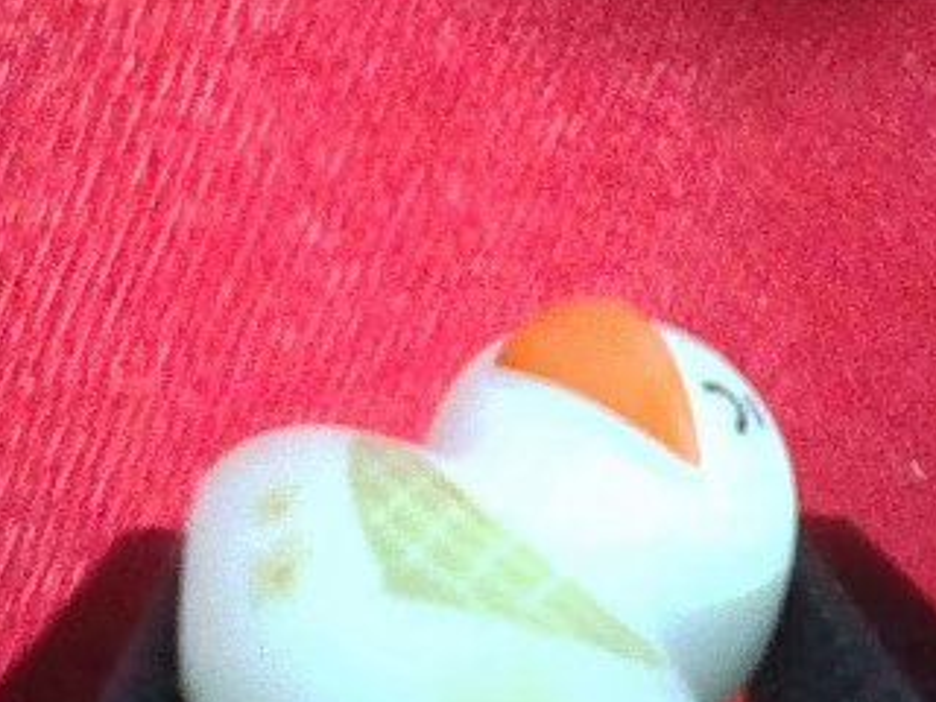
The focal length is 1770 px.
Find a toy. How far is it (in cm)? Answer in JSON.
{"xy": [463, 647], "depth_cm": 9.2}
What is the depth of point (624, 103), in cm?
20.3
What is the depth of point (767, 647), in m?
0.11
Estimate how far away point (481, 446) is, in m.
0.11
